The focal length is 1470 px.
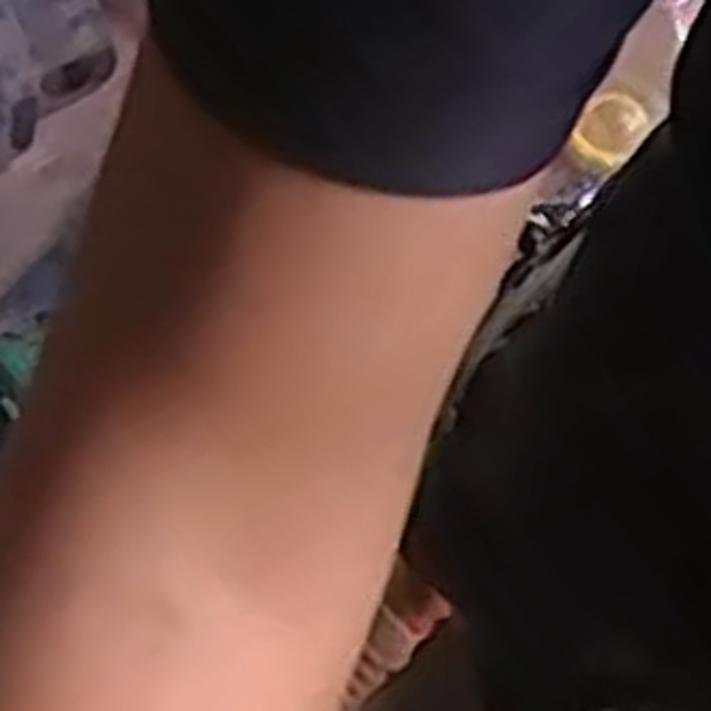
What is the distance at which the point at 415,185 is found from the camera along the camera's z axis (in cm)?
22.5

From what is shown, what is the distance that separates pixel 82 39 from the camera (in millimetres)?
1481

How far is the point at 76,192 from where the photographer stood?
5.139 ft

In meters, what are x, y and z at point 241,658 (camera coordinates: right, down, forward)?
(-0.022, 0.057, 0.284)

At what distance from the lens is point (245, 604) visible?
281mm

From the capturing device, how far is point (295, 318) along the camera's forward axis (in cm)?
24.0

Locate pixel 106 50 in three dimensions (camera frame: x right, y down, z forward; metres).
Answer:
(-0.265, -0.325, 1.530)

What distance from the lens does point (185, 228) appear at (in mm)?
238

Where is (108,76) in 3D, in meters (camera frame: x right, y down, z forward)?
(-0.276, -0.313, 1.610)

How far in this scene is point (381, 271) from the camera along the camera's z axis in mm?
240

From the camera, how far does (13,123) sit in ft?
4.89

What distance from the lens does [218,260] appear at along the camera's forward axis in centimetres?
23.7
